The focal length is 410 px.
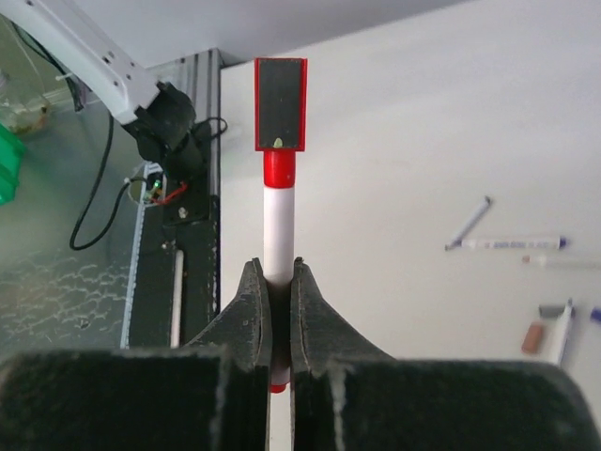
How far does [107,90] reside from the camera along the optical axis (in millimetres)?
475

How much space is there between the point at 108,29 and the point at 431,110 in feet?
1.98

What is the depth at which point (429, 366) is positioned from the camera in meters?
0.03

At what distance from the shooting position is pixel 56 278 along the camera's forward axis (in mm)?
581

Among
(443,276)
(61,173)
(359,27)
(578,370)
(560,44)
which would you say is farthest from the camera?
(359,27)

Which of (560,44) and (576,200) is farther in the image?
(560,44)

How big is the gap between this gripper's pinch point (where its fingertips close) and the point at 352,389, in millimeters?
117

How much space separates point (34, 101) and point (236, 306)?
35.48 inches

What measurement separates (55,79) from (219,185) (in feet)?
1.58

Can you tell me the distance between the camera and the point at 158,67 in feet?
2.66

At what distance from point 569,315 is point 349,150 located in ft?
1.09

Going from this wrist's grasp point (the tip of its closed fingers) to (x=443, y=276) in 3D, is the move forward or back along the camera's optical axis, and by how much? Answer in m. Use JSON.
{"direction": "forward", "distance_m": 0.311}

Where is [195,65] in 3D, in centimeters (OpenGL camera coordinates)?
(-20.6, 31.4, -78.5)

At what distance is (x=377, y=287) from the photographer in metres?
0.47

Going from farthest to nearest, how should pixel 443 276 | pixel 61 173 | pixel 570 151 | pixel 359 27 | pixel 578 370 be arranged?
pixel 359 27 → pixel 61 173 → pixel 570 151 → pixel 443 276 → pixel 578 370

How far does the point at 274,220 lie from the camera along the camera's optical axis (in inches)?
4.68

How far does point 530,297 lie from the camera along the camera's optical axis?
1.408ft

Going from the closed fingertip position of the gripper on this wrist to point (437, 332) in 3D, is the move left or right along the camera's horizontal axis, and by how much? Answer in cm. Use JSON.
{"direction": "right", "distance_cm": 15.1}

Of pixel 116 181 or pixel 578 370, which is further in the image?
pixel 116 181

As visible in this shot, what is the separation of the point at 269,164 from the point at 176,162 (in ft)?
1.62

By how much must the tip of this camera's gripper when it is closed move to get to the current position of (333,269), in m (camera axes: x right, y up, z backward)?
(0.047, -0.036, -0.347)

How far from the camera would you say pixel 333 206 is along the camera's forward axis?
544mm

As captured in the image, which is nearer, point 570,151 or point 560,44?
point 570,151

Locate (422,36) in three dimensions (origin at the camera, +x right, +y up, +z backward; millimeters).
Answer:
(204, 318, -684)

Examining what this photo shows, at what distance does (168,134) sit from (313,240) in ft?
0.76

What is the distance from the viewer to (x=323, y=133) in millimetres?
618

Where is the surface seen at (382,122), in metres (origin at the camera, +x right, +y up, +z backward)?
(0.121, 0.152, -0.603)
